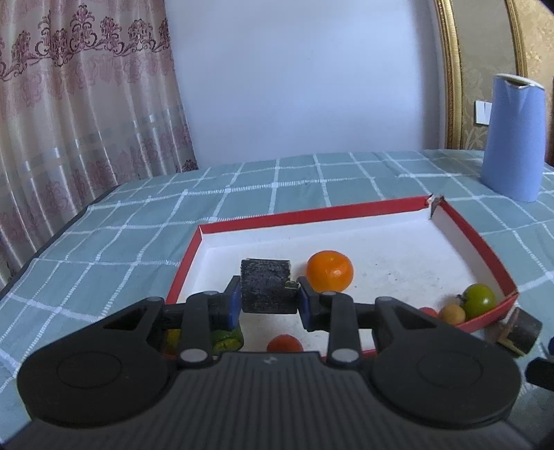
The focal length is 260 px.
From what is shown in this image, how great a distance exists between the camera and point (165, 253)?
32.7cm

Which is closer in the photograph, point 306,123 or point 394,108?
point 394,108

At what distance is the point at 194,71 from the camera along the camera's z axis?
106.8cm

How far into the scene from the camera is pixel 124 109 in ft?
2.99

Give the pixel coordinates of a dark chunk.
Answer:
(267, 289)

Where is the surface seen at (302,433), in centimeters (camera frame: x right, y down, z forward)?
(0.6, 4.1, 3.6)

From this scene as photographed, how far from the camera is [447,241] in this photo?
10.29 inches

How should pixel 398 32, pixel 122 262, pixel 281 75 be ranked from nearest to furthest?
1. pixel 122 262
2. pixel 398 32
3. pixel 281 75

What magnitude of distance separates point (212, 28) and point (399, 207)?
45.47 inches

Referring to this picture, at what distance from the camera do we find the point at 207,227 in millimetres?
317

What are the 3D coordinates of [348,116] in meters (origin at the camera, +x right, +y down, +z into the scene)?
(0.326, -0.428, 0.976)

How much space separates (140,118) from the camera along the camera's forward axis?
1.02m

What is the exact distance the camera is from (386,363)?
0.174 feet

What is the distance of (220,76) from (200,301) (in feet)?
3.94

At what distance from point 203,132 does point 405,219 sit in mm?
1142

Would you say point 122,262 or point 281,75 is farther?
point 281,75

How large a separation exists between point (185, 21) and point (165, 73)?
29.3 centimetres

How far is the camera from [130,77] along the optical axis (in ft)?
3.02
